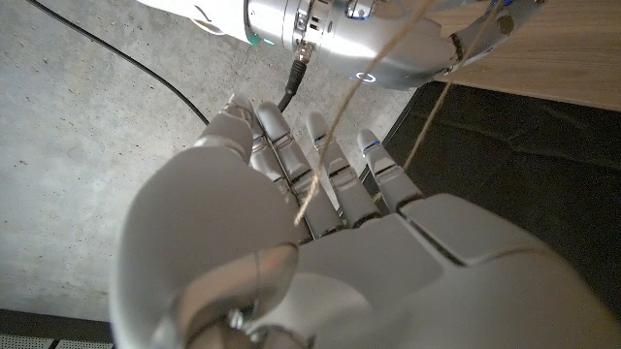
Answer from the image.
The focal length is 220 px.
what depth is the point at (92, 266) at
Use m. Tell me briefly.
Maybe 0.860 m.
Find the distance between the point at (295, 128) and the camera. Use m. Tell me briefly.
0.807 m from the camera.
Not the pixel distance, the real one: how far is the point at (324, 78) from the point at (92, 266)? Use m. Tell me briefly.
approx 1.122 m
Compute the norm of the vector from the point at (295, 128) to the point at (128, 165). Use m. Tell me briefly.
Straight line: 0.579 m.
